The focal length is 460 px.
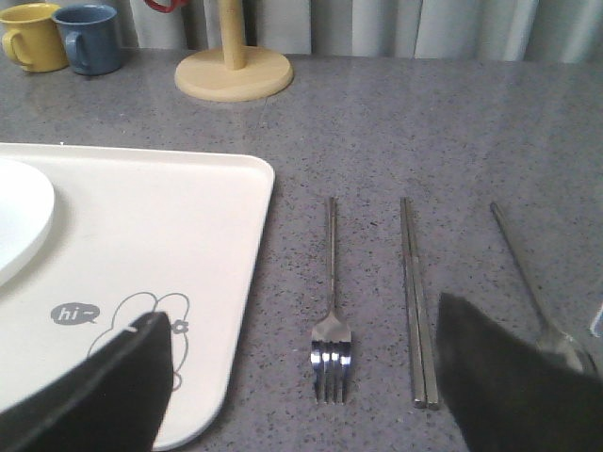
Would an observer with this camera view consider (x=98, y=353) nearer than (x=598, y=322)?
Yes

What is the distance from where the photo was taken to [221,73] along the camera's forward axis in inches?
22.47

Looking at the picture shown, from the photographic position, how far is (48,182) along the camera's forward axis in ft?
1.28

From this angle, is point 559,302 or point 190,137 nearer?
point 559,302

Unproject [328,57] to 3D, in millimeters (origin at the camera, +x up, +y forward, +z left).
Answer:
(217, 644, -41)

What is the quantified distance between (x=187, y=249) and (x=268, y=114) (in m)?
0.22

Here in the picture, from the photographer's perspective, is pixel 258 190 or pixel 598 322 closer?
pixel 598 322

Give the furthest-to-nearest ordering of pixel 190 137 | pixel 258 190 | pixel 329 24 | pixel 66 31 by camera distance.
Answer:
pixel 329 24 > pixel 66 31 > pixel 190 137 > pixel 258 190

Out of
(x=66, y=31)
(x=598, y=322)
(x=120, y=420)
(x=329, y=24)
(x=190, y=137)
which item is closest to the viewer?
(x=120, y=420)

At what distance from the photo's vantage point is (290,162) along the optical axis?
0.45 meters

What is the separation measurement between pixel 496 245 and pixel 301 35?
1.357ft

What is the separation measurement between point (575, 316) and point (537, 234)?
3.16 inches

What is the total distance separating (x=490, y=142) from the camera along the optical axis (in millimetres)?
472

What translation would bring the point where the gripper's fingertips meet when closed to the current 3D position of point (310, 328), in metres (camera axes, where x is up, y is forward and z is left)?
(-0.041, 0.184, -0.005)

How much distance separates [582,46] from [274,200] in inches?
19.33

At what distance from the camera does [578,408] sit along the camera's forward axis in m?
0.07

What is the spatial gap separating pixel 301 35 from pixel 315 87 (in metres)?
0.11

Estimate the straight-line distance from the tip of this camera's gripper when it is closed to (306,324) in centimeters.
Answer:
18.9

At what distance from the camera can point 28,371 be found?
275mm

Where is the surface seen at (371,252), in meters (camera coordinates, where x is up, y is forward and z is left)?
(-0.029, 0.351, -0.055)

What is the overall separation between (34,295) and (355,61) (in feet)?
1.59

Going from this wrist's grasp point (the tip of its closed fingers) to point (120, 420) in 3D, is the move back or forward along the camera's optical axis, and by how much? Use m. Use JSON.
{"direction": "back", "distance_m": 0.030}

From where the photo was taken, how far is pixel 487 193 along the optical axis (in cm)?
40.8

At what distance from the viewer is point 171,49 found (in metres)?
0.67

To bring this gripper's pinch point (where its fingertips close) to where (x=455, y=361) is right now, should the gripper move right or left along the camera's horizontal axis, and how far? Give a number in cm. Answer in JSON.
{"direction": "right", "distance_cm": 3.3}

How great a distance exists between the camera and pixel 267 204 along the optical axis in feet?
1.23

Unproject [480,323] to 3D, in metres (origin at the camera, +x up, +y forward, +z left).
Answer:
(-0.023, 0.099, -0.039)
